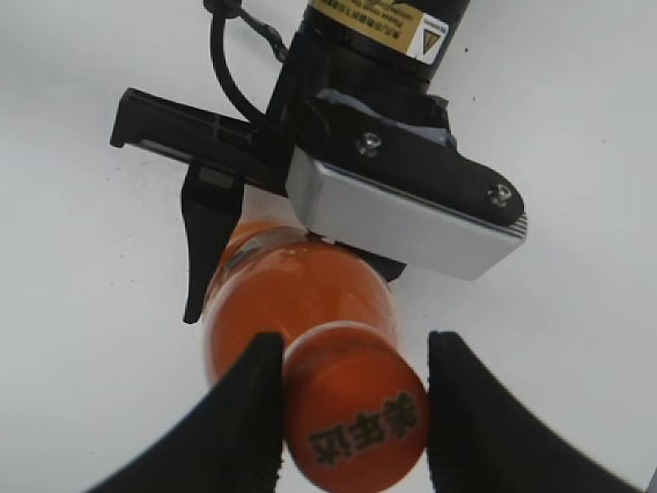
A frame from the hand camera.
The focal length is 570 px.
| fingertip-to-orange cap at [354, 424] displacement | left: 0.1 centimetres / down: 0.1 centimetres / back: 1.4 centimetres |
